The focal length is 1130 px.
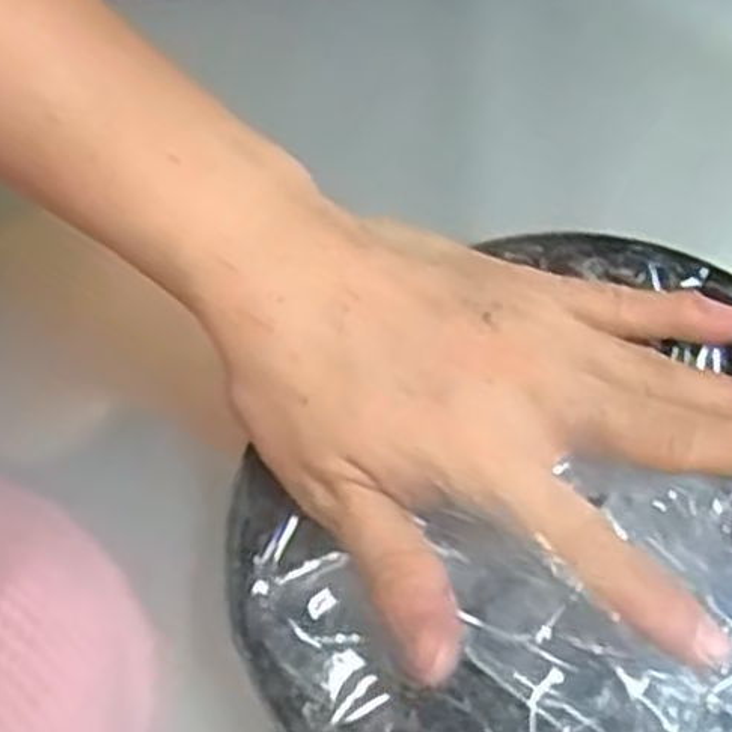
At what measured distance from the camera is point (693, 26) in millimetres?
443

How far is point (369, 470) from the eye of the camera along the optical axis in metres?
0.313

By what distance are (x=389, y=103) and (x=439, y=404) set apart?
0.233 meters

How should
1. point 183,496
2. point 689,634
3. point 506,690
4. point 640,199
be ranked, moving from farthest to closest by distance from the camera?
1. point 183,496
2. point 640,199
3. point 506,690
4. point 689,634

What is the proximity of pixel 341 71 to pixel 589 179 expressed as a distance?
124 millimetres

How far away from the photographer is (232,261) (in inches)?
12.76

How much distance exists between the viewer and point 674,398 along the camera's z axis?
32.5 cm

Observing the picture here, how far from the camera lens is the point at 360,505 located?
1.025ft

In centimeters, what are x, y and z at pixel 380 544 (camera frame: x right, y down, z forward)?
(0.5, 4.5, 30.5)

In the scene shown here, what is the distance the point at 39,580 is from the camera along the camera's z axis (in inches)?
21.61

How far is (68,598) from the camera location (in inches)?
22.22

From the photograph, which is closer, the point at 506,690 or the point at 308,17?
the point at 506,690

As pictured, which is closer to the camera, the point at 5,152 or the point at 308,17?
the point at 5,152

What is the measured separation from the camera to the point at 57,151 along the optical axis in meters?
0.323

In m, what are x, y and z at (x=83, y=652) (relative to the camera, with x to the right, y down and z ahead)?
(-0.123, 0.125, 0.555)

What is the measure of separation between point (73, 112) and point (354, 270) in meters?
0.089

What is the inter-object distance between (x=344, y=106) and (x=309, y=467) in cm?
23.8

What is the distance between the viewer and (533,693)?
33.6 centimetres

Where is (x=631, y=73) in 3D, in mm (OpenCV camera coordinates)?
(113, -125, 461)

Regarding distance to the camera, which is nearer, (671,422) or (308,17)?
(671,422)

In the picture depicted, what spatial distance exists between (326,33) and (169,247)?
216 millimetres

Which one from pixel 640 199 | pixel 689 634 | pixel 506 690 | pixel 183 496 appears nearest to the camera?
pixel 689 634

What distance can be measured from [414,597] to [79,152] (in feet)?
0.495
